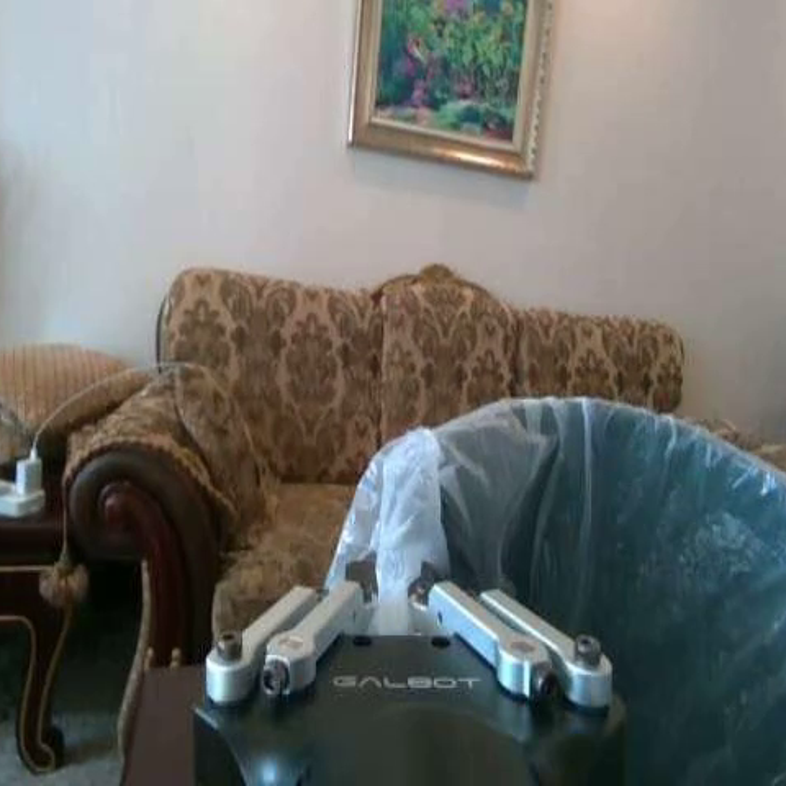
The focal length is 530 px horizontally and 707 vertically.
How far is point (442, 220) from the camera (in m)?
2.15
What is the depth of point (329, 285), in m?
2.07
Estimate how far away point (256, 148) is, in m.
1.96
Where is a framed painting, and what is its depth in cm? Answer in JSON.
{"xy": [452, 74], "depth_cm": 207.1}
